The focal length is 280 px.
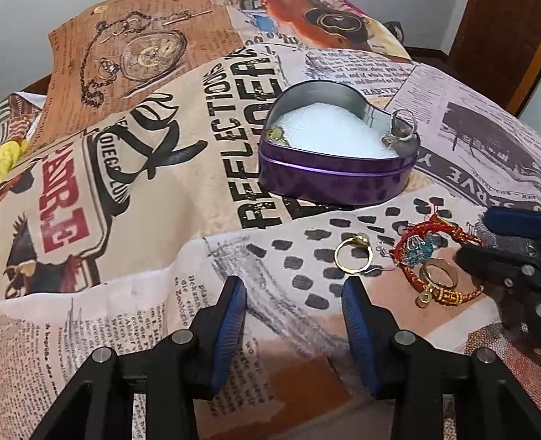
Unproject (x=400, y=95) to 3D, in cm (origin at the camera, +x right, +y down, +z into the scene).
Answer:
(12.7, -12.4, 23.7)

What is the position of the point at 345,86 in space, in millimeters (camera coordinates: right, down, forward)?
(55, -100, 189)

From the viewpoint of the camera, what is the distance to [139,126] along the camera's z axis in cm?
23.1

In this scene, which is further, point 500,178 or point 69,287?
point 500,178

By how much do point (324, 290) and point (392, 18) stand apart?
6.336ft

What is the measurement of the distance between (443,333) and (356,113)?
6.15 inches

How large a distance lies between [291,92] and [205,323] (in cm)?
16.1

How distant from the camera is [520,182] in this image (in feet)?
0.55

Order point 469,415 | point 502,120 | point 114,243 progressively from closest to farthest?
point 469,415 → point 114,243 → point 502,120

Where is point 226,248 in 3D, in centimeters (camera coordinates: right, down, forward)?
(-2.1, 1.3, 13.3)

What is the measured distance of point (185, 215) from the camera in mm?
149

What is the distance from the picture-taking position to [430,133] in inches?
7.84

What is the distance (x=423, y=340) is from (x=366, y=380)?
2.1 cm

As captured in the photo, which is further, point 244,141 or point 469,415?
point 244,141

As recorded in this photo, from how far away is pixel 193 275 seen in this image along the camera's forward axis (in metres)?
0.12

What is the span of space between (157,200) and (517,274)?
20.2 centimetres

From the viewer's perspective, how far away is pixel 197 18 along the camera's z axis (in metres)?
0.43

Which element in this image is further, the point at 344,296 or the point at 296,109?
the point at 296,109

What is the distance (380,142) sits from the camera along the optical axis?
168mm

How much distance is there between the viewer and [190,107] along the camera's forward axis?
21.1 centimetres

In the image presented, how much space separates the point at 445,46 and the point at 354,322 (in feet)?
7.74

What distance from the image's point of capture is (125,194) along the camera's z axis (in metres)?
0.18

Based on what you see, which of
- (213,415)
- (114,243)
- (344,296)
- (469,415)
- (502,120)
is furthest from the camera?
(502,120)
